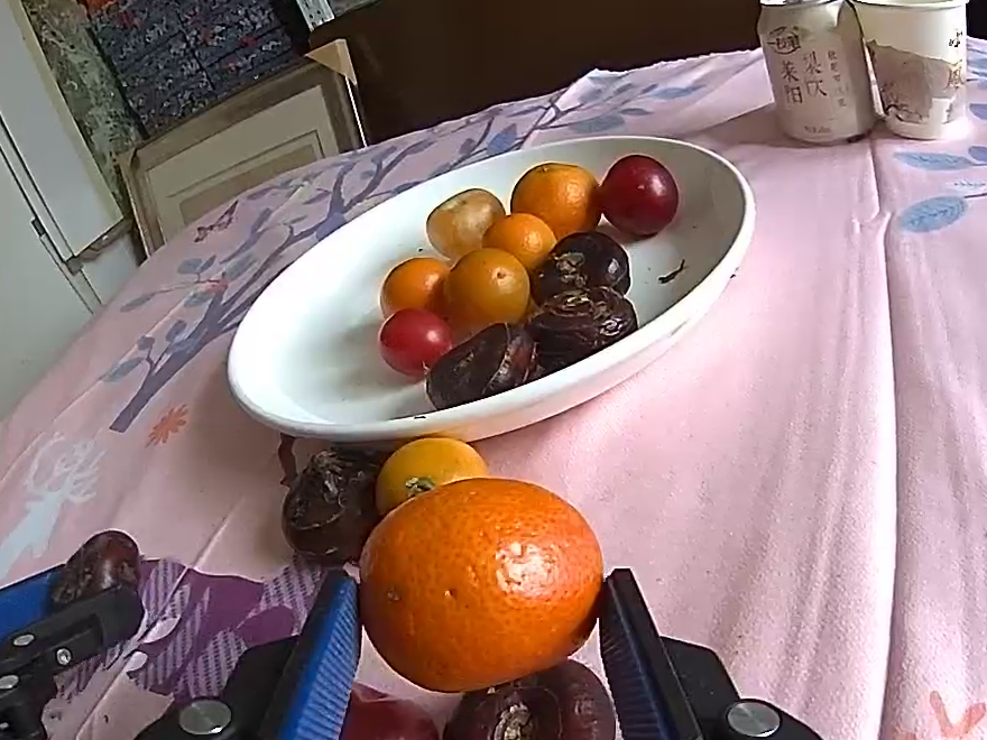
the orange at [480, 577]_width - 4.3 cm
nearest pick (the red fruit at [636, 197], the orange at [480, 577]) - the orange
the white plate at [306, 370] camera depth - 32.9 cm
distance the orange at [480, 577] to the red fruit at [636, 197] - 24.6 cm
